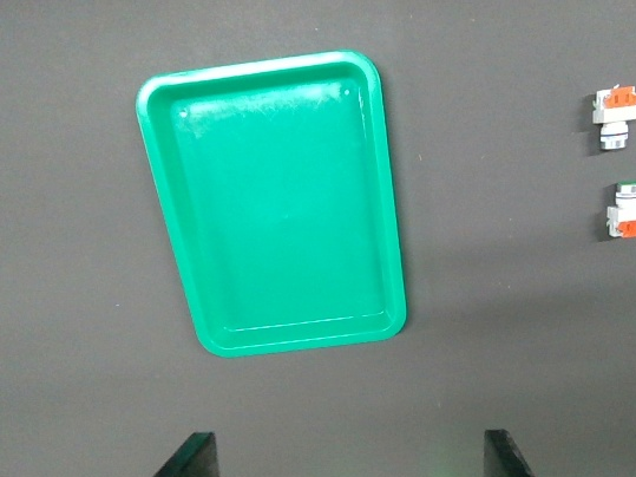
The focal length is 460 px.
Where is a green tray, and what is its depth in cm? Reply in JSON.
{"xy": [268, 150], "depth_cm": 52.7}
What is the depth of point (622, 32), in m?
0.491
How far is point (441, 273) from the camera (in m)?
0.578
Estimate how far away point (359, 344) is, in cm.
60.9
